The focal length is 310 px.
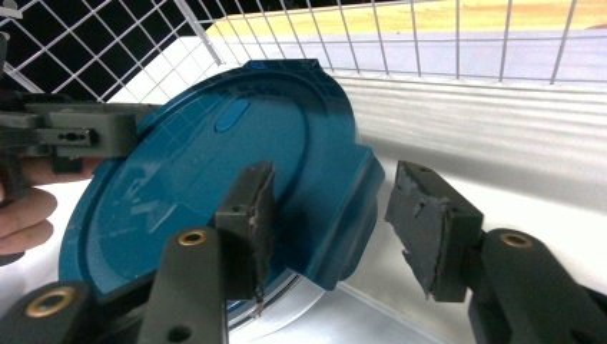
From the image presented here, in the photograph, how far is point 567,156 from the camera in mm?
152

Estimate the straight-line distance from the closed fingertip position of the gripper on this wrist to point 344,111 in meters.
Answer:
0.030

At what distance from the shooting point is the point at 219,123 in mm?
168

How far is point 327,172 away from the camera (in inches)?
3.80

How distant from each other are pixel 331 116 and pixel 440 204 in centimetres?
5.9

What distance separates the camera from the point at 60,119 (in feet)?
0.528

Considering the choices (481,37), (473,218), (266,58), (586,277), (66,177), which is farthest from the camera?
(266,58)

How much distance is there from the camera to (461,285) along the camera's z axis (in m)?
0.074

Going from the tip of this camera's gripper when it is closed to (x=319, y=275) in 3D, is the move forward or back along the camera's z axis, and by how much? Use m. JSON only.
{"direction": "back", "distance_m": 0.026}

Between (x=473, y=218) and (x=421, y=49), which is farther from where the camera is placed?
(x=421, y=49)

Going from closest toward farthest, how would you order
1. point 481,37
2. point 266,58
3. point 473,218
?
point 473,218 < point 481,37 < point 266,58

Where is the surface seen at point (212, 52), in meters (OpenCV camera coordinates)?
(-0.104, -0.138, 0.358)

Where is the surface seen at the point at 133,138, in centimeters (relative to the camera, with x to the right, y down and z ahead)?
(-9.8, -1.9, 18.0)

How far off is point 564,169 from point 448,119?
6.5 centimetres

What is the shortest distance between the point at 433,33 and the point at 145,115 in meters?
0.231

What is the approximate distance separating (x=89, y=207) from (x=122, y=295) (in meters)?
0.125

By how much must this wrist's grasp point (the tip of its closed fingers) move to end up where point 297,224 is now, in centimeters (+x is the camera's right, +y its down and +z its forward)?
(-1.1, 0.9, -2.2)

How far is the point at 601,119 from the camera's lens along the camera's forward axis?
0.513ft

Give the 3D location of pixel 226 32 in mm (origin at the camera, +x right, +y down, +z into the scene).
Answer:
(-109, -201, 447)

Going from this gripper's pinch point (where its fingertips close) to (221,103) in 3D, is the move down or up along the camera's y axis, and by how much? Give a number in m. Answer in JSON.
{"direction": "up", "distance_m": 0.045}

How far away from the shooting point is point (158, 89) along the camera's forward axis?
427 millimetres

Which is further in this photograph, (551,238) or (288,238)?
(551,238)

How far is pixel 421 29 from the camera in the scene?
0.882 feet

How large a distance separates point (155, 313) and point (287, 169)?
6.7 centimetres

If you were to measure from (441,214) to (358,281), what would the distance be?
10.5 cm

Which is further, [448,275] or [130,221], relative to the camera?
[130,221]

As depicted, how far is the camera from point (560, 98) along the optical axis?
17.2 centimetres
